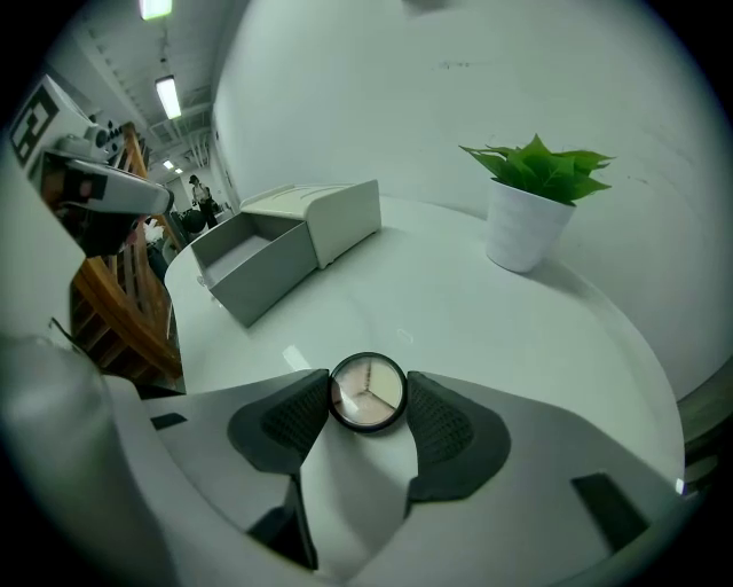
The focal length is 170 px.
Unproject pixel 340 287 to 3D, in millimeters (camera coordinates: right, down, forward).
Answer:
(-31, -3, 197)

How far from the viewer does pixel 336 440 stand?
9.0cm

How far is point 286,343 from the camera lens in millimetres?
147

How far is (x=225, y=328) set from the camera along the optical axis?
16.5cm

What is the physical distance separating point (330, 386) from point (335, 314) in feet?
0.262

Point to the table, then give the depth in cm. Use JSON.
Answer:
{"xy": [515, 333], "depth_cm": 12.9}

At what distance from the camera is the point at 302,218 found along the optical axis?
0.598 feet

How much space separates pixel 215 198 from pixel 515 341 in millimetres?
4666

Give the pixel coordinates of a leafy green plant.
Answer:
(538, 166)

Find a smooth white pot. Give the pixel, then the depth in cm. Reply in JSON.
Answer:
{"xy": [525, 228], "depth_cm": 14.4}

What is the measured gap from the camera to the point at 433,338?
13.8 centimetres

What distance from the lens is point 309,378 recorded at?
0.079m

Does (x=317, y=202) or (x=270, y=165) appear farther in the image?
(x=270, y=165)

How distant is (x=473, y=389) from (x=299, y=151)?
36.69 inches

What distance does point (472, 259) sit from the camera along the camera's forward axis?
8.39 inches

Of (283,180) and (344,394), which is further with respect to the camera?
(283,180)

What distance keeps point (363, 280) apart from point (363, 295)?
0.080ft

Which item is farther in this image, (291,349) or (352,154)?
(352,154)

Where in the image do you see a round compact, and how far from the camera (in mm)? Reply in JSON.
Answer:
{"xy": [367, 390], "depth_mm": 95}

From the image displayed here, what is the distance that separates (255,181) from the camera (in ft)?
3.915

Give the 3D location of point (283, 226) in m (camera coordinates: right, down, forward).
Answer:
(-0.123, -0.092, 0.230)
